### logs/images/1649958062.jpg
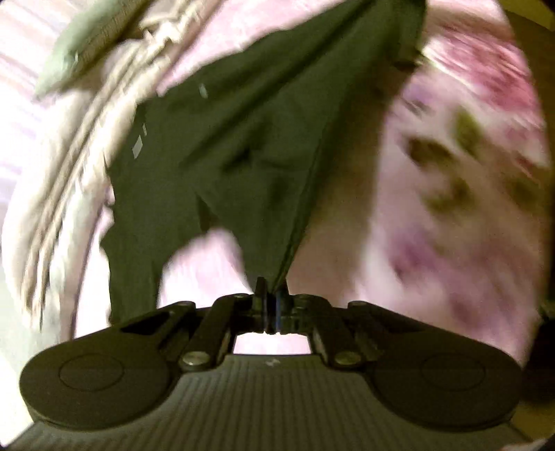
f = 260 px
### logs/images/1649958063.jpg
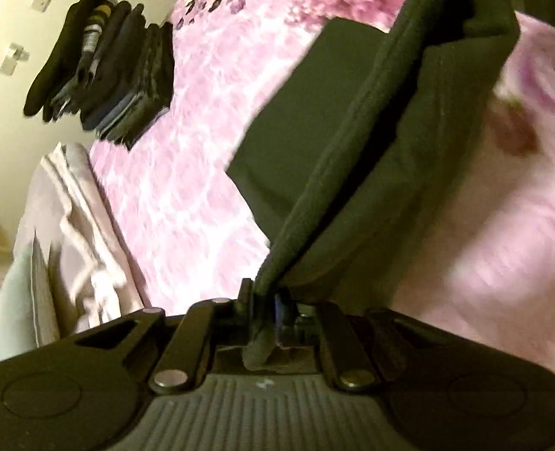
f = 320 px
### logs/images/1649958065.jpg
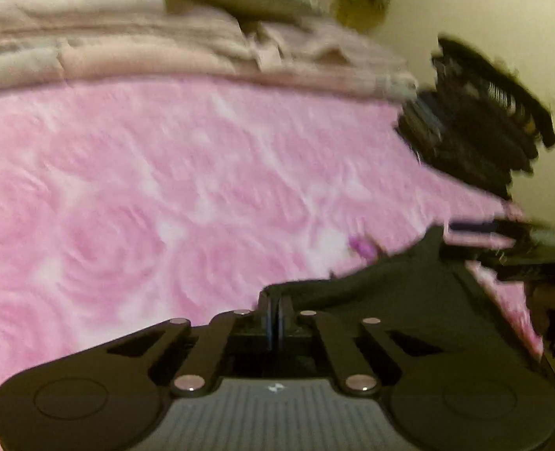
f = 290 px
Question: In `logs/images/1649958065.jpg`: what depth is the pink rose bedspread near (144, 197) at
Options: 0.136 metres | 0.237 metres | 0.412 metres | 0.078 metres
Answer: 0.237 metres

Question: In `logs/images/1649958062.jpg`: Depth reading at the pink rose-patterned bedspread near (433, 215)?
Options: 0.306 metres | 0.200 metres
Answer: 0.200 metres

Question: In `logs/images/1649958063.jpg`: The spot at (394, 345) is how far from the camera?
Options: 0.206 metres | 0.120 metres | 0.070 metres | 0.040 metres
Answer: 0.070 metres

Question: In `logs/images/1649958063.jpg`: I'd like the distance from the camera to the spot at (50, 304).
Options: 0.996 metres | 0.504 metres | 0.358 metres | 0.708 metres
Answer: 0.504 metres

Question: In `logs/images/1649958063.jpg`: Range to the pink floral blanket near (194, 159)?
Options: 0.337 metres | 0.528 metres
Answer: 0.528 metres

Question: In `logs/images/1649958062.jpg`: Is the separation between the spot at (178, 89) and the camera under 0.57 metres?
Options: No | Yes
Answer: Yes

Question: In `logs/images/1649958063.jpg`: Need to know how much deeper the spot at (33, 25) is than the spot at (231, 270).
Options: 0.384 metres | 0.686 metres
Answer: 0.686 metres

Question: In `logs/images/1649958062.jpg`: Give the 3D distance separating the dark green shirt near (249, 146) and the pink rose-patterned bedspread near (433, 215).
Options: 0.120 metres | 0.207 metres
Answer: 0.207 metres

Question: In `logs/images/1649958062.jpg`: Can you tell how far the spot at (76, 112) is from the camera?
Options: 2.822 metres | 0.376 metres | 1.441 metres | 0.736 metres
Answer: 0.376 metres

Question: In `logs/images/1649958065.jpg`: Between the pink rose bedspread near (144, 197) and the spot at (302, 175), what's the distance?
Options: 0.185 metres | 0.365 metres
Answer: 0.185 metres

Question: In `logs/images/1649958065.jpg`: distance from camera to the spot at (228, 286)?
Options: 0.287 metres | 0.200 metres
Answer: 0.200 metres

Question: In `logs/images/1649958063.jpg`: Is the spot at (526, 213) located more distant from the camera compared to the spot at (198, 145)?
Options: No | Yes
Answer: No

